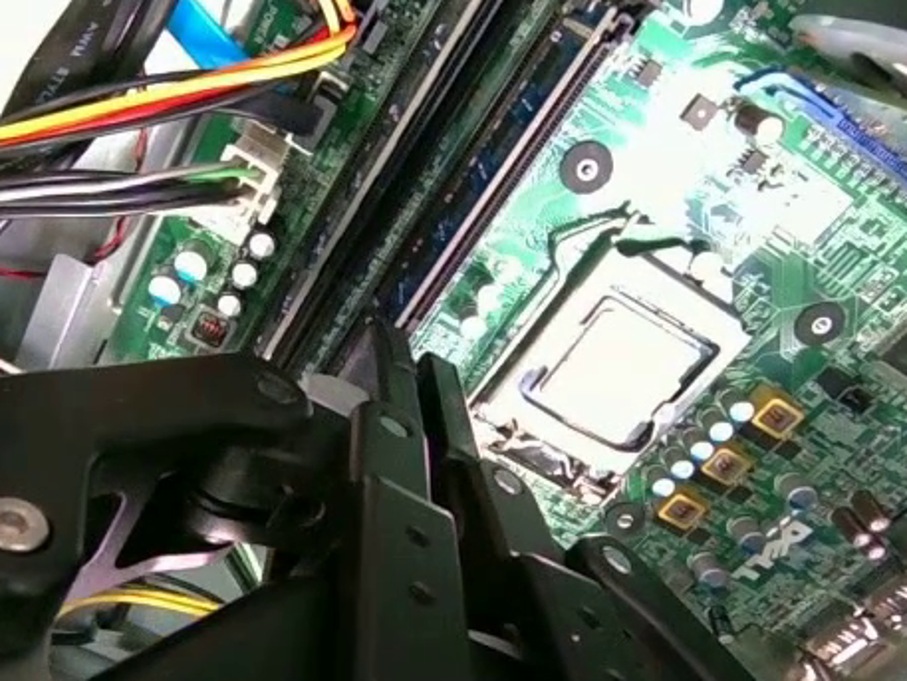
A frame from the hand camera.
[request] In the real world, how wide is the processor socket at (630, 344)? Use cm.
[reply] 6.3 centimetres
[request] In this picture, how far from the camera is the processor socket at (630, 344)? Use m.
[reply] 0.198 metres
